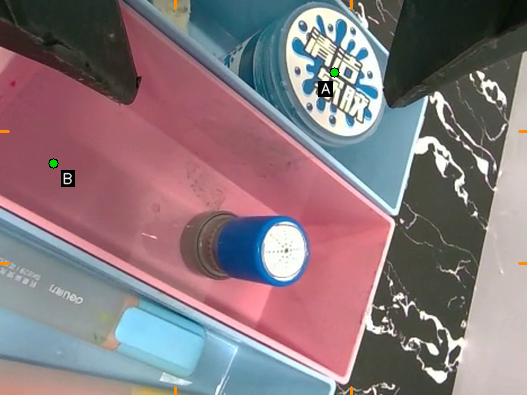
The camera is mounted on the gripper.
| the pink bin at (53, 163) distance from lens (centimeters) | 18.9 |
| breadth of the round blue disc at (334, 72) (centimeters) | 6.5 |
